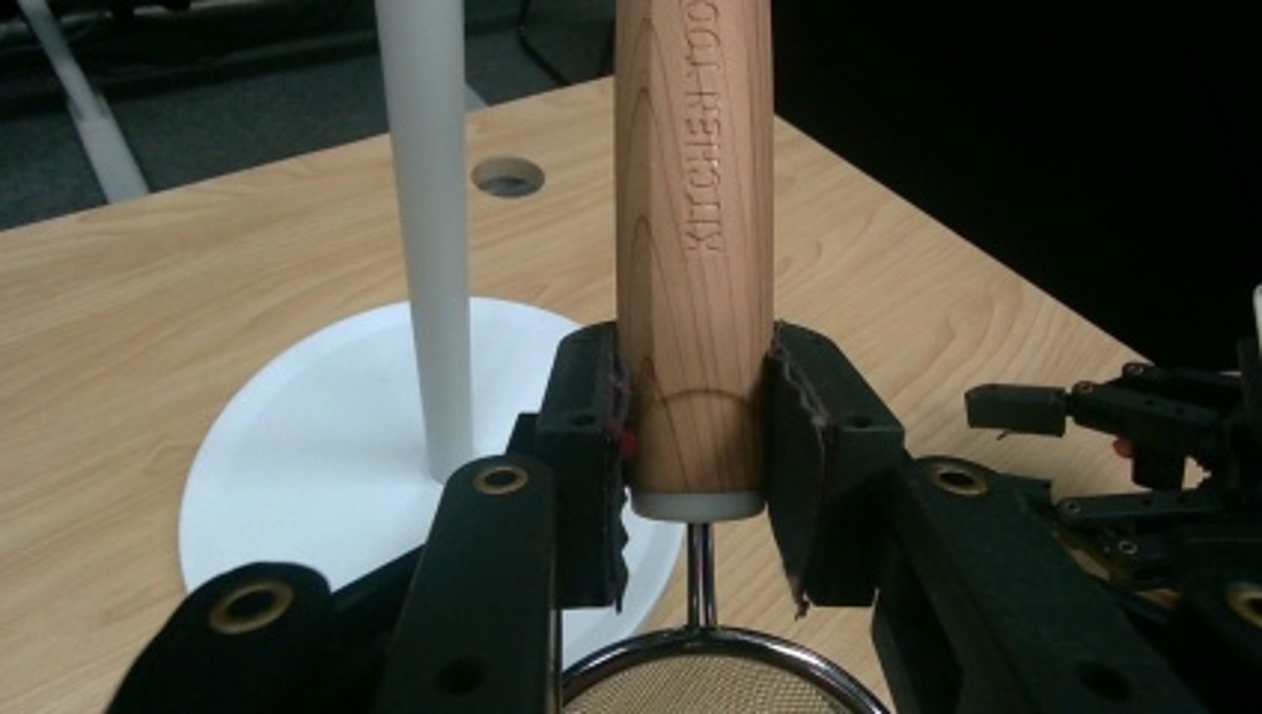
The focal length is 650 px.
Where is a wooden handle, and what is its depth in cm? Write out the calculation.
Location: (694, 43)
Edges: (617, 261), (769, 261)
Apparent span = 769 - 617 = 152 px
Real span ≈ 2.4 cm
Distance = focal length · real span / apparent span = 650 · 2.4 / 152 = 10.3 cm
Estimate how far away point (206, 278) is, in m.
0.340
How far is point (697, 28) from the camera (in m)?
0.098
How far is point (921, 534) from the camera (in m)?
0.066
